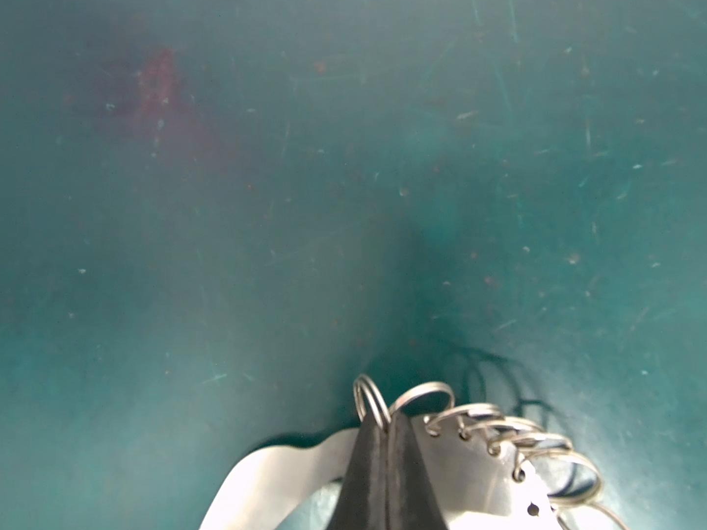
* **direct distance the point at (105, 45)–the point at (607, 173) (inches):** 6.6
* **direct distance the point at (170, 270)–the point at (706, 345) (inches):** 6.5
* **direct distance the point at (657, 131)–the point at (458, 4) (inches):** 2.7
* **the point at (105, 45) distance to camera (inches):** 4.7
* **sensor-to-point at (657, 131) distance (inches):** 3.4
